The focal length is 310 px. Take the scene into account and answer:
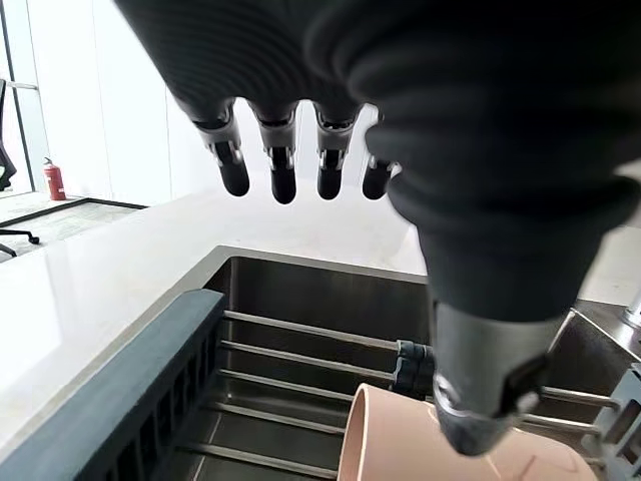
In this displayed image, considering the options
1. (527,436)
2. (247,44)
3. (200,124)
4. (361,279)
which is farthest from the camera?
(361,279)

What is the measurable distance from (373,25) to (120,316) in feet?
0.880

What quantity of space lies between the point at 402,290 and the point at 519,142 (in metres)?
0.320

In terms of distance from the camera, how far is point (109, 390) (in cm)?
7.3

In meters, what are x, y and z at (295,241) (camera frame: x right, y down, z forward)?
(-0.047, -0.026, 0.481)

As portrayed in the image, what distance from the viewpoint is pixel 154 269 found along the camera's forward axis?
0.324m

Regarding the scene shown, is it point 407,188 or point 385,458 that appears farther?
point 385,458

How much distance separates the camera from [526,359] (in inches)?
2.49

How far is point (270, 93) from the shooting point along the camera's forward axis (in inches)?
3.26

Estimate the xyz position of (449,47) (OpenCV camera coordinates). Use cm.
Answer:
(1.6, -2.7, 4.0)

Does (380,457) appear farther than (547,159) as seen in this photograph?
Yes

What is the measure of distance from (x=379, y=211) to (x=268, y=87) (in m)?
0.681

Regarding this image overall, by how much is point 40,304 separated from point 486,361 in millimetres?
308

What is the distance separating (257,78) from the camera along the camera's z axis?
0.255 ft

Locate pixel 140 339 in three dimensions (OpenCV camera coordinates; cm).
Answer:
(-5.5, 2.4, 9.3)

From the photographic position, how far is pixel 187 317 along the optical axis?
0.104 metres

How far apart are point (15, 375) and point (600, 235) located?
10.28 inches

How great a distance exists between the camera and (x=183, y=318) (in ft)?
0.339

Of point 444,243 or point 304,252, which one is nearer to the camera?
point 444,243

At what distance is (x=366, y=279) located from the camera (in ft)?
1.150

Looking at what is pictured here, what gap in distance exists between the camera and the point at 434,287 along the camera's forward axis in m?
0.065

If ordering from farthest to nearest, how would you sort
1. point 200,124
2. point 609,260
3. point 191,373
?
point 609,260, point 200,124, point 191,373

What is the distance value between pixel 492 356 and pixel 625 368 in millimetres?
300
